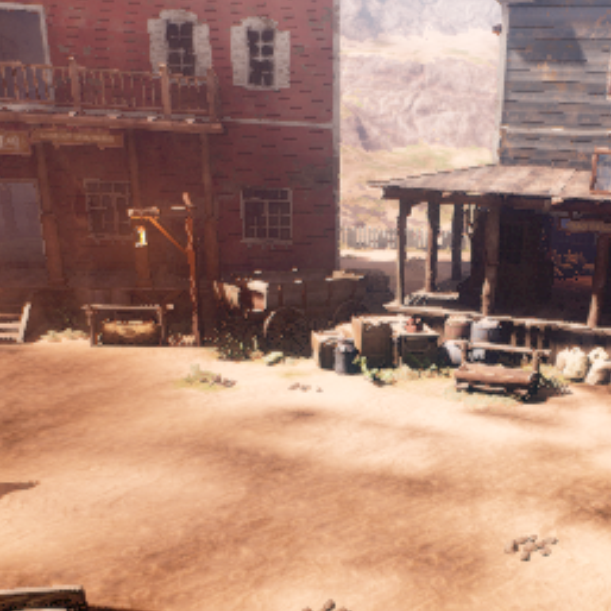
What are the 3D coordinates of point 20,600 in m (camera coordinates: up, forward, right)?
(-1.93, 5.10, -1.83)

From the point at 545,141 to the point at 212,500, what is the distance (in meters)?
12.2

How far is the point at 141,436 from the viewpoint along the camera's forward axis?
12.8 metres

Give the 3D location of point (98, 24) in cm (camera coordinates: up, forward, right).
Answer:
(669, 2217, -485)

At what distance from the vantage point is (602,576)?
784cm

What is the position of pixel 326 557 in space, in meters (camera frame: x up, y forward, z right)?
(-2.92, 8.58, 0.23)

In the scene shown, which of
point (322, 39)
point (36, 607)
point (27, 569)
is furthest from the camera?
point (322, 39)

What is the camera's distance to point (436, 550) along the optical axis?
8.63 meters

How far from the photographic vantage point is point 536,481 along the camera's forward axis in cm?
1054

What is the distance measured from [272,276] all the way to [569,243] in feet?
38.4

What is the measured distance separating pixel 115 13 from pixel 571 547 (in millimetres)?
18494

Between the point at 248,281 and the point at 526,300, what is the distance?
21.8 ft

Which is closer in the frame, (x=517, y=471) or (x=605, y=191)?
(x=517, y=471)

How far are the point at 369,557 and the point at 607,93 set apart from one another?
13020mm

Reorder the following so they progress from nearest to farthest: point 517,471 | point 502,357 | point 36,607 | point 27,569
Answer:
point 36,607, point 27,569, point 517,471, point 502,357

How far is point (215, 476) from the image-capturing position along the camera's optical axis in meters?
11.0

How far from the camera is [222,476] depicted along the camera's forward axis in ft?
36.2

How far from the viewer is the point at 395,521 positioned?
9.42 metres

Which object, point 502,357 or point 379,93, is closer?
point 502,357

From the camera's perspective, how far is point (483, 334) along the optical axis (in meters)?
16.7

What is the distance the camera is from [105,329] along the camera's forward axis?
18.5m

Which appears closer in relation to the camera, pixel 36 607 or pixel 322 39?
pixel 36 607

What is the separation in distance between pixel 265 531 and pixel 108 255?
15181 mm
